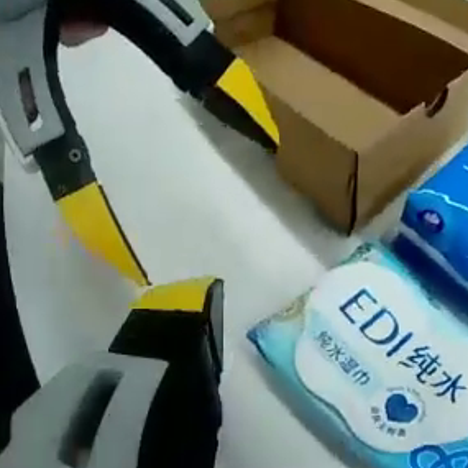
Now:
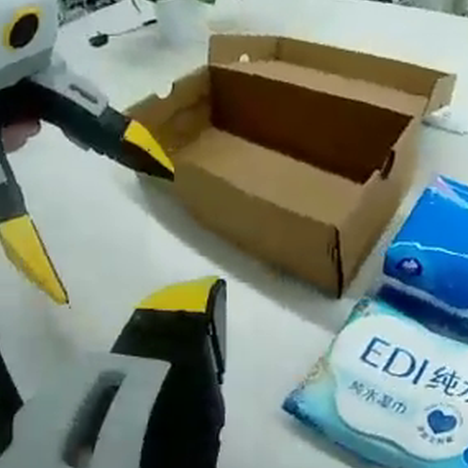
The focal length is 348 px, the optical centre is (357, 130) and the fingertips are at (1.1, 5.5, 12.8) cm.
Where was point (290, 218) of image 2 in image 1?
[315, 134]
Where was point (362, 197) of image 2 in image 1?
[396, 129]
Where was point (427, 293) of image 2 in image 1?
[442, 256]
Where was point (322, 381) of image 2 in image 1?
[291, 321]
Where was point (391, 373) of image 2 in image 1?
[367, 335]
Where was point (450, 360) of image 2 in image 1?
[437, 341]
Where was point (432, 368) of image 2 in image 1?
[414, 344]
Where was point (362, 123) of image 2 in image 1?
[422, 56]
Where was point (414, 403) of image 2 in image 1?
[379, 377]
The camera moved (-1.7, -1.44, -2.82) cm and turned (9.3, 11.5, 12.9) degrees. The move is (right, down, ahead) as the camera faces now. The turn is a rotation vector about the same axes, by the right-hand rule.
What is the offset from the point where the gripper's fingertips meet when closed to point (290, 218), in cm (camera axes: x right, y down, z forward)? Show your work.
In image 1: (315, 134)
Lens distortion: small
Corrected for the turn = (315, 134) rotated by (-9.3, -11.5, -12.9) degrees = (249, 210)
Disparity in x = 249 - 290 = -41 px
Pixels from centre = 249 - 357 = -108 px
Depth = (focal length * move right - pixels from centre * move ahead) / disparity = (348 * (-1.7) - (-108) * (-2.82)) / (-41) = (-591.6 - 304.56) / (-41) = -896.16 / (-41) = 21.9 cm
Right of the camera: about -4.3 cm
Down from the camera: about 5.7 cm
From the fingertips = (right, down, depth) - fingertips = (-4.3, 5.7, 21.9) - (1.1, 5.5, 12.8) = (-5.4, 0.2, 9.1) cm
Between the fingers? no
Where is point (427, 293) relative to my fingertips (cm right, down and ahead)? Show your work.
In image 1: (442, 256)
Lens distortion: large, but it has little effect on this depth
Corrected for the turn = (442, 256) rotated by (-9.3, -11.5, -12.9) degrees = (407, 302)
Disparity in x = 407 - 427 = -20 px
Pixels from centre = 407 - 357 = 50 px
Depth = (focal length * move right - pixels from centre * move ahead) / disparity = (348 * (-1.7) - 50 * (-2.82)) / (-20) = (-591.6 - (-141)) / (-20) = -450.6 / (-20) = 22.5 cm
Right of the camera: about 5.0 cm
Down from the camera: about 11.5 cm
From the fingertips = (right, down, depth) - fingertips = (5.0, 11.5, 22.5) - (1.1, 5.5, 12.8) = (3.9, 6.0, 9.7) cm
Between the fingers? no
